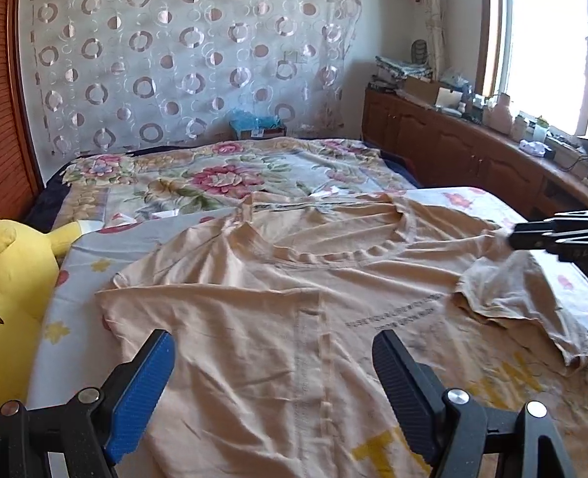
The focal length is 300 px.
Q1. Please tell me the depth of the surface at column 315, row 108 as seen from the camera. [feet]
A1. 6.5 feet

Q2. From where this photo was taken, how far away is the surface at column 466, row 194 (feet)?
A2. 1.5 feet

Q3. What's the depth of the surface at column 167, row 156 in this frame (feet)?
A3. 3.8 feet

Q4. From the camera, how far is the surface at column 398, row 51 (feet)?
A4. 6.3 feet

Q5. Depth comparison between the surface at column 266, row 159 and the surface at column 463, row 56: which is farther?
A5. The surface at column 463, row 56

